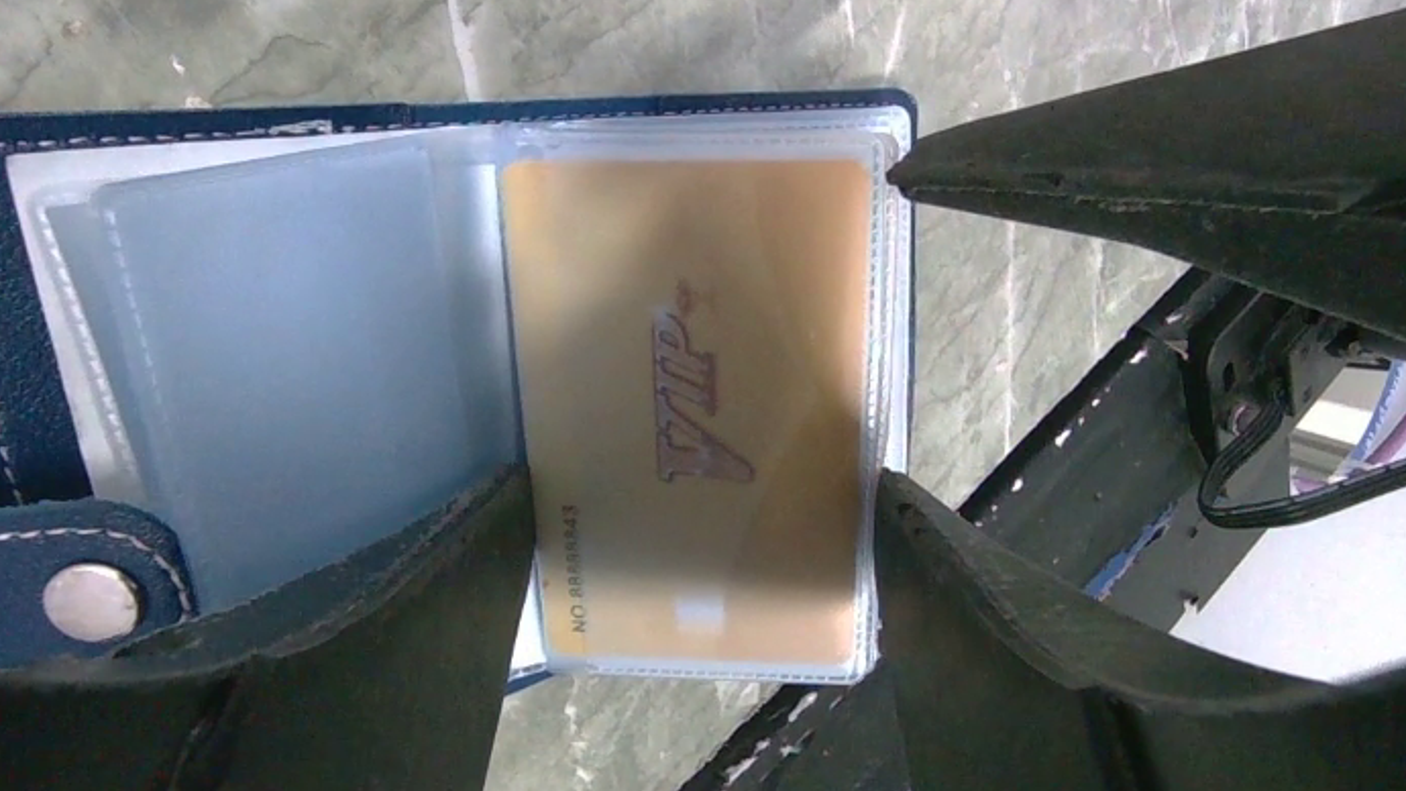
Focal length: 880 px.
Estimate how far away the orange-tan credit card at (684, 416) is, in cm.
13.9
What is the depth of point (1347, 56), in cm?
10.3
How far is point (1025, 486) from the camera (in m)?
0.243
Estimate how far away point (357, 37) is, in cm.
12.4
